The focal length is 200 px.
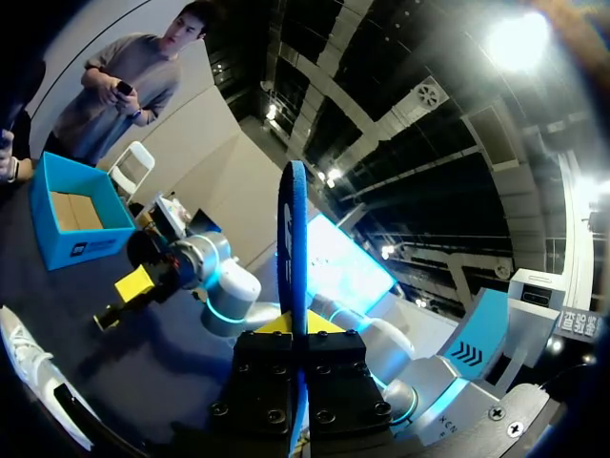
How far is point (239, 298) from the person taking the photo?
0.384 meters

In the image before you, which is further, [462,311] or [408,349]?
[462,311]

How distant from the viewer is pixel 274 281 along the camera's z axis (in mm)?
2153

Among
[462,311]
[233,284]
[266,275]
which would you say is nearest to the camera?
[233,284]

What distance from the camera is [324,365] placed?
7.1 cm

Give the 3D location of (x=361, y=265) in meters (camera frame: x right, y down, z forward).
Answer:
(0.512, 0.283, 1.713)

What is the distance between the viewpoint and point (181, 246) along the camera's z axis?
31.8cm

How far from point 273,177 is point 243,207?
0.502 m

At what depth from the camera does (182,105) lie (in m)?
1.630

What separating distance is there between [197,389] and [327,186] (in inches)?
304.89

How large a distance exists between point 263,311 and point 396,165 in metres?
5.445

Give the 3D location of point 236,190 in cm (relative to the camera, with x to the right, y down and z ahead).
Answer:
(-80.3, -52.0, 230.3)

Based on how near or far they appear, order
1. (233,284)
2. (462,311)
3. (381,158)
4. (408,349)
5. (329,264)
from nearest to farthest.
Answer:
1. (408,349)
2. (233,284)
3. (329,264)
4. (381,158)
5. (462,311)

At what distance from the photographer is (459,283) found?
17.383 ft

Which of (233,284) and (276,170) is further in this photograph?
(276,170)

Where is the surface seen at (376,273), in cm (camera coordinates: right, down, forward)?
(63.7, 34.5, 164.9)

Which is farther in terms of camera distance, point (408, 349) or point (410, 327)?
point (410, 327)

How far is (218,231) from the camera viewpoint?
1938 millimetres

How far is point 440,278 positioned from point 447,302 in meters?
1.284

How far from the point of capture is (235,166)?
2.333 metres

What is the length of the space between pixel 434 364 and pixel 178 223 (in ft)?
6.229

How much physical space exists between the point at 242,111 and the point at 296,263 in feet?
25.751

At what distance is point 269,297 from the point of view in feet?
6.929
